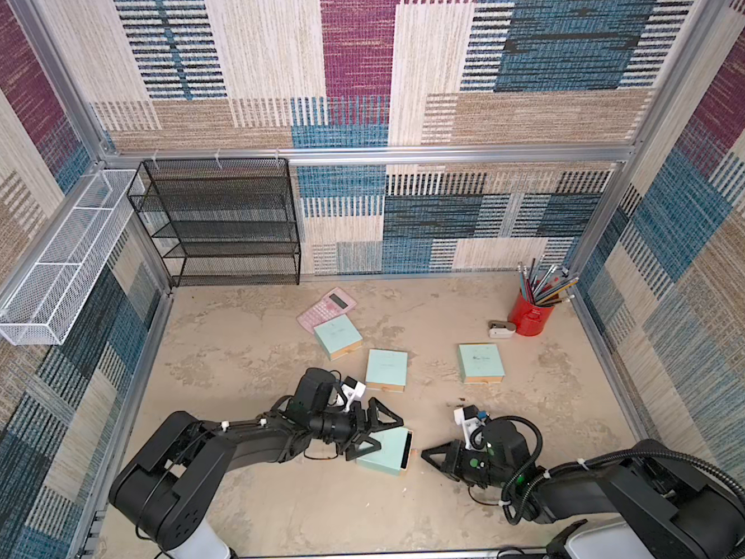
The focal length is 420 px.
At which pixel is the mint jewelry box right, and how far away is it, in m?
(479, 363), 1.007 m
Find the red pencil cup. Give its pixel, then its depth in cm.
(528, 319), 103.9 cm
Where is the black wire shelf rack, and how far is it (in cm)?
(202, 217), 110.7 cm
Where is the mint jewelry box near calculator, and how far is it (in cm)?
(338, 337), 105.9 cm
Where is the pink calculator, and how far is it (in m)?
(335, 303), 1.146 m
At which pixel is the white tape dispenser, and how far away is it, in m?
(497, 329), 1.091 m
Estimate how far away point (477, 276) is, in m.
1.250
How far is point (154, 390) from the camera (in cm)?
101.6
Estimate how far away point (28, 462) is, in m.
0.740
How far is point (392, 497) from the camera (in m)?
0.846
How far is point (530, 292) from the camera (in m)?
1.043
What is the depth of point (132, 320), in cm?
109.2
